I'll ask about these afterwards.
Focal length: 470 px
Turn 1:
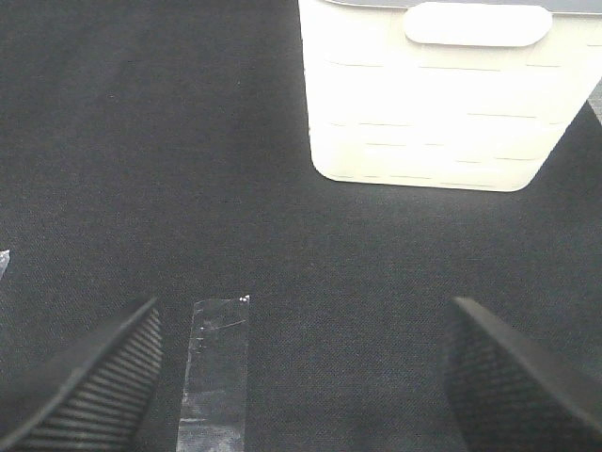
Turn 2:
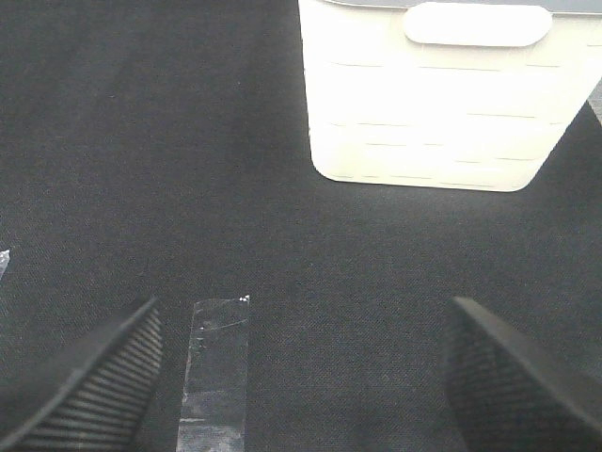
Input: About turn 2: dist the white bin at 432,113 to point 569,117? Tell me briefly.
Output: Just about 3.8 inches.
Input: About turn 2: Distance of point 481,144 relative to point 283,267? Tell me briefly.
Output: Approximately 7.4 inches.
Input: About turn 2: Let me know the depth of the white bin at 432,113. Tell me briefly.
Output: The depth is 14.0 inches.
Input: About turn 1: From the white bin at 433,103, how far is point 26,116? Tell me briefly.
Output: It's about 15.8 inches.
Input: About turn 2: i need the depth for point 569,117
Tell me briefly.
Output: I'd estimate 13.6 inches.
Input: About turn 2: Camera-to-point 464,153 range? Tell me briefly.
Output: Estimated at 15.3 inches.
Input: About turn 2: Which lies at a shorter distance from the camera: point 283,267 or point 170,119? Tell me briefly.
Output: I'd say point 283,267.
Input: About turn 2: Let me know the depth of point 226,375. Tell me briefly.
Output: I'd say 13.1 inches.
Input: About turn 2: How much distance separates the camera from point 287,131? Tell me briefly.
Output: The camera is 18.8 inches from point 287,131.
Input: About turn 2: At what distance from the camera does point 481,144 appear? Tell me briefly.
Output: That's 14.9 inches.
